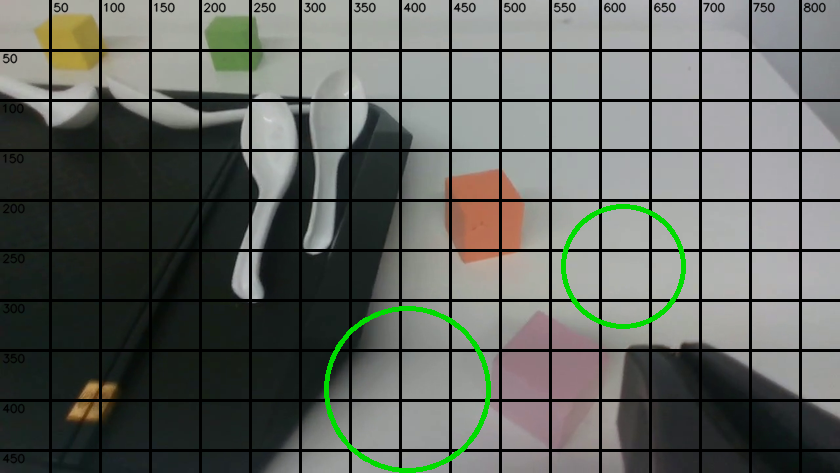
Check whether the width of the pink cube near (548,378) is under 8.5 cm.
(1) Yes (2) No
(1)
